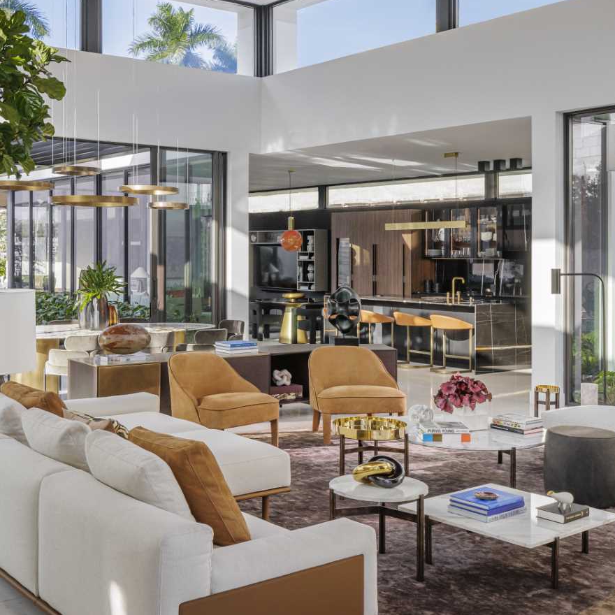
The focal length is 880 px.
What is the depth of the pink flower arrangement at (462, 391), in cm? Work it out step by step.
Edges: (432, 400), (491, 393)
True span ≈ 38.4 cm
Span in the image = sqrt((491 - 432)^2 + (400 - 393)^2) = 59 px
Distance = focal length * true span / span in the image = 880 * 38.4 / 59 = 572.7 cm
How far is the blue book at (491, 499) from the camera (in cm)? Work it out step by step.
Edges: (451, 494), (524, 508)
True span ≈ 33.9 cm
Span in the image = sqrt((524 - 451)^2 + (508 - 494)^2) = 74 px
Distance = focal length * true span / span in the image = 880 * 33.9 / 74 = 403.1 cm
